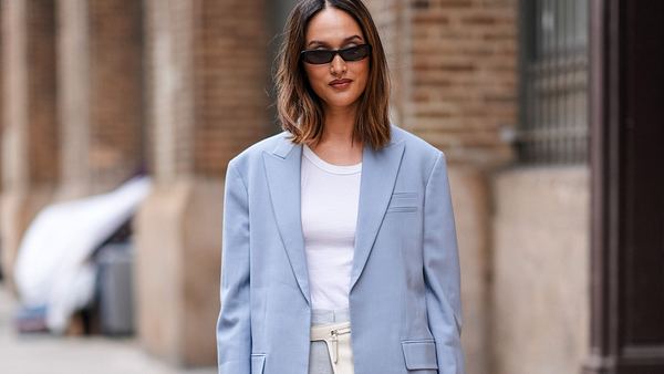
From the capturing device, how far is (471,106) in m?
11.7

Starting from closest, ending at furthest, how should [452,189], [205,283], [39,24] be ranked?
[452,189] < [205,283] < [39,24]

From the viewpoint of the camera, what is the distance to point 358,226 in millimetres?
5020

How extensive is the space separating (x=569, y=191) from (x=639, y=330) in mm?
1058

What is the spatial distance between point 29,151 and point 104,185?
5.51 meters

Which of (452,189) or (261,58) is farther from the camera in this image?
(261,58)

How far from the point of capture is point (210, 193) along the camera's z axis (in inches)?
623

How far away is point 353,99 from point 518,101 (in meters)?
6.99

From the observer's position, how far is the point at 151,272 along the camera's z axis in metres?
17.1

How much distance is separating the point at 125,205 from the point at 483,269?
29.7 feet

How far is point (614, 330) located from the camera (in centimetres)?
965

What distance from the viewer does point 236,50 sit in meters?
16.1

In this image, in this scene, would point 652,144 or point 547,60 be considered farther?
point 547,60

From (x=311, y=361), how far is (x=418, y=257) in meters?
0.38

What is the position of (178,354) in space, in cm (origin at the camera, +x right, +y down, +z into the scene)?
(-116, 127, 1566)

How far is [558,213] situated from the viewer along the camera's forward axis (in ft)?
35.1

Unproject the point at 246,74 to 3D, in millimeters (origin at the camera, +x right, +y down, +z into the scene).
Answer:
(-667, -873, 16075)

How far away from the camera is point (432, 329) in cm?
516

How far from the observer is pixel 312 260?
508cm

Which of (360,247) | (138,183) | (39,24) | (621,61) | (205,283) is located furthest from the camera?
(39,24)

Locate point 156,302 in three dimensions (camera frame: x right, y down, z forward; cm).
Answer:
(-142, 94, 1679)

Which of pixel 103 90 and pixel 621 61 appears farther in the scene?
pixel 103 90

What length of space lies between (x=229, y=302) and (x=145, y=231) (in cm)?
1232
